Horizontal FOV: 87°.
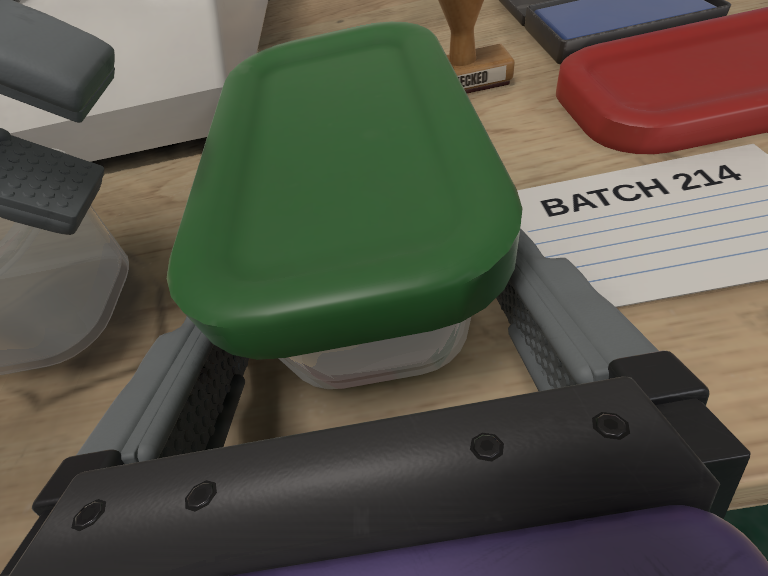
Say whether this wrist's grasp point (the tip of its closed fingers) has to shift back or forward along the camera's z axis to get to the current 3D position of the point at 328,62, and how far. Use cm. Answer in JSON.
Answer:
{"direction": "forward", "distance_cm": 3.2}

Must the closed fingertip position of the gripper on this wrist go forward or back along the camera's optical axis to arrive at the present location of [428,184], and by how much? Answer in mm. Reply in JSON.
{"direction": "back", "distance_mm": 34}

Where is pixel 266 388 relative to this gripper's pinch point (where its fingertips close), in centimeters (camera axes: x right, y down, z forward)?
(-3.9, 4.0, 0.5)

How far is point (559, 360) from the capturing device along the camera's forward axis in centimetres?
9.7

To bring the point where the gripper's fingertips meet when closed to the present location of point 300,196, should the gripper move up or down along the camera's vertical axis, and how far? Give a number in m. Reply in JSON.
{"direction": "up", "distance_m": 0.028}

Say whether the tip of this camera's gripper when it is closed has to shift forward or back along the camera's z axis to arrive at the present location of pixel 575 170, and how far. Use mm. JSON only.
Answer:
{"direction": "forward", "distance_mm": 55}

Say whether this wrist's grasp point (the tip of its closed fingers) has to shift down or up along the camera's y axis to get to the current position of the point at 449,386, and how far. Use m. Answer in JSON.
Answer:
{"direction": "down", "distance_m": 0.036}

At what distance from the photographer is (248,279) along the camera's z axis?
10.6 centimetres

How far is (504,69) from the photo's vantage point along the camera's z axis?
262 millimetres

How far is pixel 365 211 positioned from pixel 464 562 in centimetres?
8.9

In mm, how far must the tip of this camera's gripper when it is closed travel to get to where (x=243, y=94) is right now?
97

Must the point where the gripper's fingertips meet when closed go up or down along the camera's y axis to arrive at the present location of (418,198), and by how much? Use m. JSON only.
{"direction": "up", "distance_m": 0.025}

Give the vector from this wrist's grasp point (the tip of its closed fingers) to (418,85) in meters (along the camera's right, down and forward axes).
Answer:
(0.020, -0.077, 0.002)

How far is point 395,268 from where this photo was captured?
0.095 metres

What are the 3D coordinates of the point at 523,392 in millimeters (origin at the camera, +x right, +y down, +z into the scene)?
(49, 36, 141)

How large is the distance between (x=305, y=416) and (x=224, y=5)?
282 mm

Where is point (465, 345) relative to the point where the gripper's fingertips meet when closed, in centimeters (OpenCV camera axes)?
(3.8, 2.3, 0.3)

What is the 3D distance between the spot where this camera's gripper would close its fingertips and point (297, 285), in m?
0.058

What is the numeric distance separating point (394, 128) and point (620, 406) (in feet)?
0.372

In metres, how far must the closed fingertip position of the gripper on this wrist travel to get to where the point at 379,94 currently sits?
0.075
